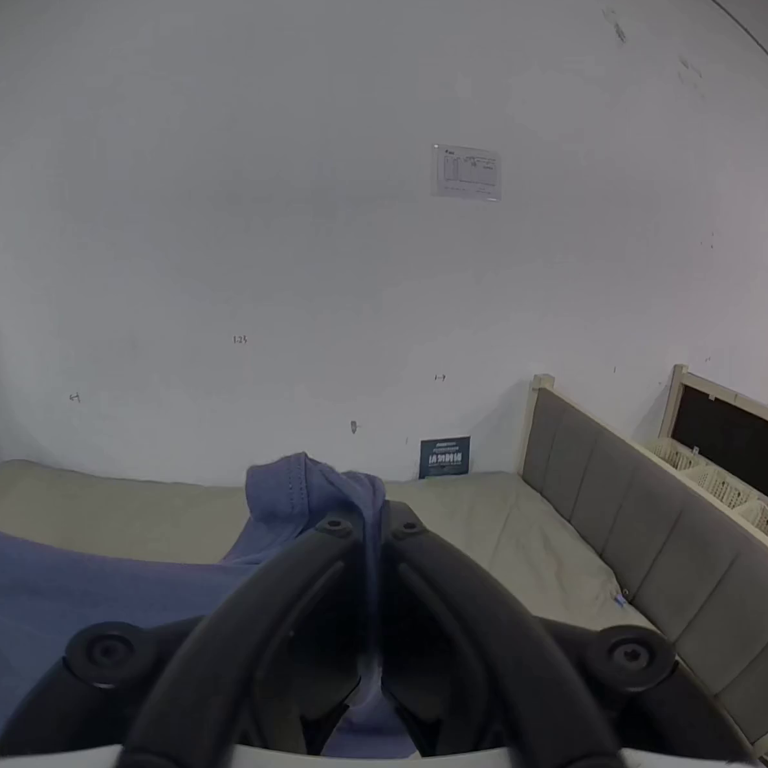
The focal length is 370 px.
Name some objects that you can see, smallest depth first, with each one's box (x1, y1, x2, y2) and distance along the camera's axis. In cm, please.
- white paper notice: [433, 144, 501, 201], 101.5 cm
- dark blue sign card: [419, 437, 470, 479], 120.7 cm
- white plastic basket: [648, 437, 707, 472], 130.3 cm

